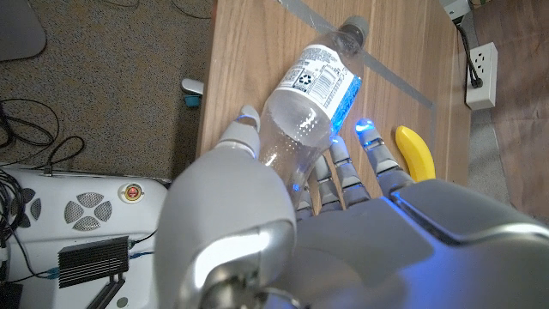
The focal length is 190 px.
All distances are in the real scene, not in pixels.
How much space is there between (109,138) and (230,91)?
887mm

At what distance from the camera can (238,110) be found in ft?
0.581

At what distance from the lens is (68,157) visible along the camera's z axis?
0.720m

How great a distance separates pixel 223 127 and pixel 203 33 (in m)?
1.035

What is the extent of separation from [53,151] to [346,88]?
3.385 feet

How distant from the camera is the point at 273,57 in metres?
0.196

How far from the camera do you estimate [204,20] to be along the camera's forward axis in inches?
38.07

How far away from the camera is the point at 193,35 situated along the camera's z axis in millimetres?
940

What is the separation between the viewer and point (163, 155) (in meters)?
0.888

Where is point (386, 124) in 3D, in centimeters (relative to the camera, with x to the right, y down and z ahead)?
(18.3, -5.9, 31.3)

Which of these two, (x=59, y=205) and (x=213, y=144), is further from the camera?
(x=59, y=205)

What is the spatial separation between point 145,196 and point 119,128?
393mm

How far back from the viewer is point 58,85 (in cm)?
70.3

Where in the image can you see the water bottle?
(310,81)

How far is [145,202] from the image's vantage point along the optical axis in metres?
0.595

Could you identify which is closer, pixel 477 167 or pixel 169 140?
pixel 477 167

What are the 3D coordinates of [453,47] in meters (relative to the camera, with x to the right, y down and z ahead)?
(0.445, -0.267, 0.475)

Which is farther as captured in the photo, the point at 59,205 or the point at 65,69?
the point at 65,69
